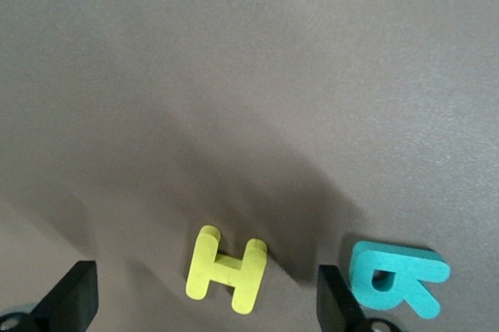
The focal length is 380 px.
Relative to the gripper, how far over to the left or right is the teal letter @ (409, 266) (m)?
I need to move sideways to line up with the teal letter @ (409, 266), and the move is 0.078 metres right.

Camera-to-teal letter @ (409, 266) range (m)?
In this image, the depth of the teal letter @ (409, 266) is roughly 0.142 metres.

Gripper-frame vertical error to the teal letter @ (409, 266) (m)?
Seen from the wrist camera, the teal letter @ (409, 266) sits off the gripper axis vertically, at 0.016 metres up.

